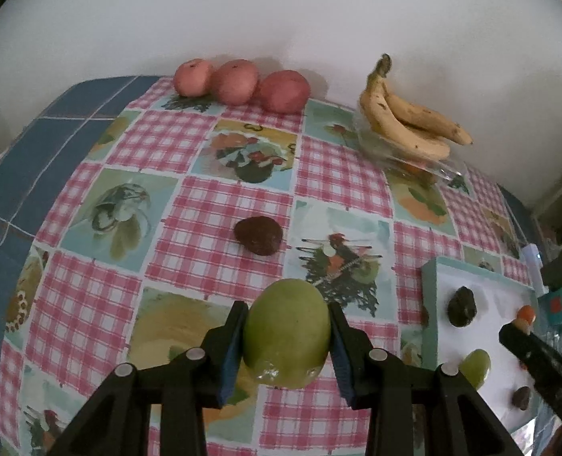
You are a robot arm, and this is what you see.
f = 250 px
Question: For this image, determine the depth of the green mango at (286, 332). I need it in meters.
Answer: 0.089 meters

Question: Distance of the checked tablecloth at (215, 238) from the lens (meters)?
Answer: 0.231 meters

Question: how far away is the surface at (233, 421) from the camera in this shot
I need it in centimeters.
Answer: 14.7 centimeters

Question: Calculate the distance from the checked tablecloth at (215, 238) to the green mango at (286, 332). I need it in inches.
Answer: 6.3 inches

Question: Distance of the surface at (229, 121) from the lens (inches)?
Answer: 12.9 inches

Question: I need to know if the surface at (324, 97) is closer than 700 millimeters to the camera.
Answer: Yep

